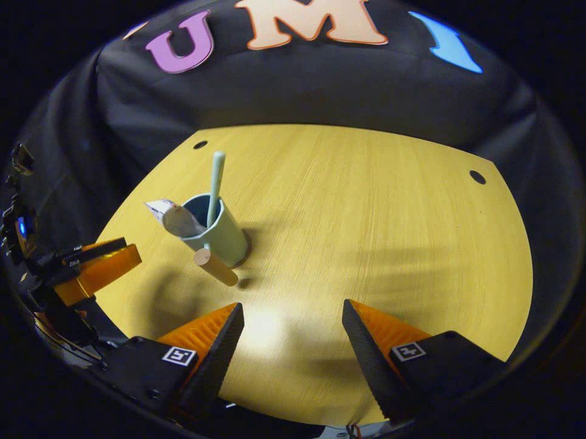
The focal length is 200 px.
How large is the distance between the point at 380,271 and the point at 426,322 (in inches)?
4.40

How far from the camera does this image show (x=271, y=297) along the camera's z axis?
0.24 m

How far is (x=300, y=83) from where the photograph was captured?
1.355 ft

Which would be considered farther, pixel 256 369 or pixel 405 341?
pixel 256 369

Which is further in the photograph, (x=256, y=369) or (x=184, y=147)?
(x=184, y=147)

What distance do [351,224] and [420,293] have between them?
0.527 ft

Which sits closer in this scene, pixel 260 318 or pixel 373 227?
pixel 260 318

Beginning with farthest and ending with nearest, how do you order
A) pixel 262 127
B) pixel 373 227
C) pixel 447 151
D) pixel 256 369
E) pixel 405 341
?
pixel 262 127
pixel 447 151
pixel 373 227
pixel 256 369
pixel 405 341

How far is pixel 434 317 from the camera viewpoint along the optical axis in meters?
0.18

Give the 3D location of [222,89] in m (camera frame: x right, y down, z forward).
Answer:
(-0.219, -0.465, 0.454)

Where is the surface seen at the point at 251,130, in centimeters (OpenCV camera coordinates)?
(-12.7, -31.4, 54.3)

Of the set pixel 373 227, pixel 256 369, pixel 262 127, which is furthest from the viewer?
pixel 262 127

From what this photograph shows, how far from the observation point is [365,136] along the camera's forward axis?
0.45 metres

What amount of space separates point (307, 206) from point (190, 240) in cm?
19.8

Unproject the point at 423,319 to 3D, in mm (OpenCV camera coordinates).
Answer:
(175, 150, 186)

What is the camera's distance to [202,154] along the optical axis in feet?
1.64

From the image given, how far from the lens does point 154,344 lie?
2.43 inches

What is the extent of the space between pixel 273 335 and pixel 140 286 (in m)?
0.28

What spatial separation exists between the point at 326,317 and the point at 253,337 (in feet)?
0.33

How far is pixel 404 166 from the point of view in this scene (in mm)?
359

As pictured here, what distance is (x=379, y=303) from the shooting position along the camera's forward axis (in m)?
0.21

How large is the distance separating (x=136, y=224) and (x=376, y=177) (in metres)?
0.56

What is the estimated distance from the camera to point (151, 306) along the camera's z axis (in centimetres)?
24.6
